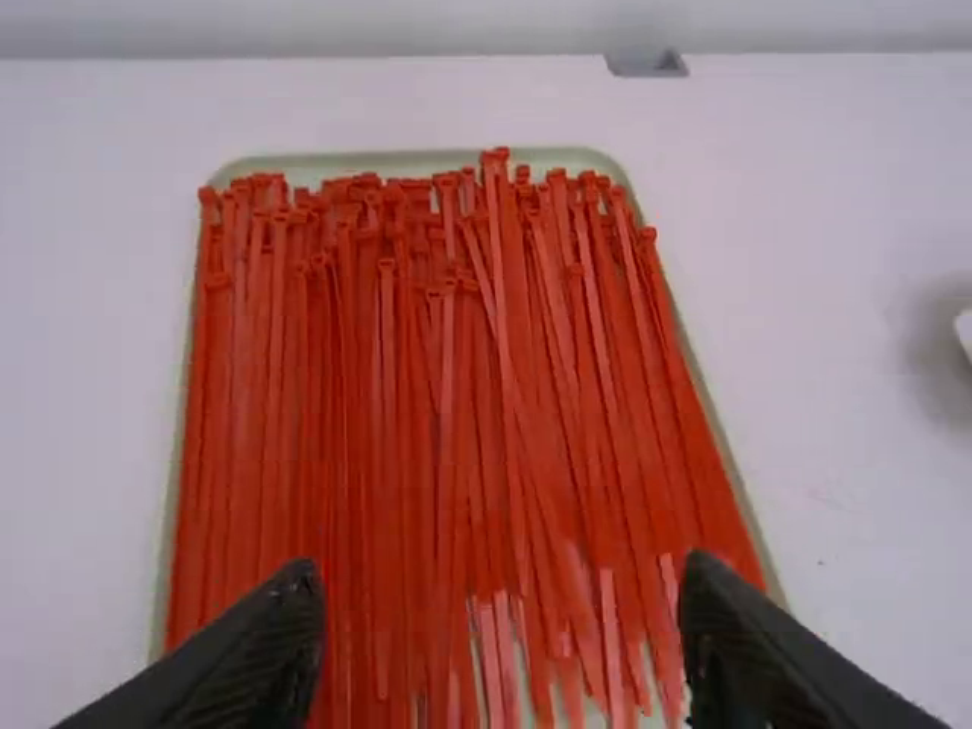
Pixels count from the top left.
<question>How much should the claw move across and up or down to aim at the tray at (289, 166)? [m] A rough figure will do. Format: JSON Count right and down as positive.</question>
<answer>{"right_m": -0.13, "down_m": -0.02}</answer>
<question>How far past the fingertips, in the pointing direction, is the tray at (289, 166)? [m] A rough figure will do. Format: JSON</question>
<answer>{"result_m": 0.32}</answer>
